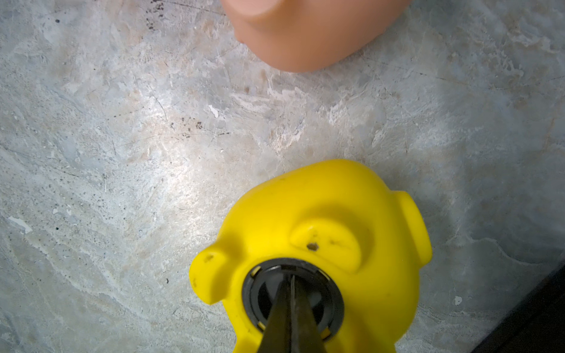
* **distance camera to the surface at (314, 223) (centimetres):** 8.0
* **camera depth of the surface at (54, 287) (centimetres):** 20.4
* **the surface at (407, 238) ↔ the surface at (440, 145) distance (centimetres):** 12.2
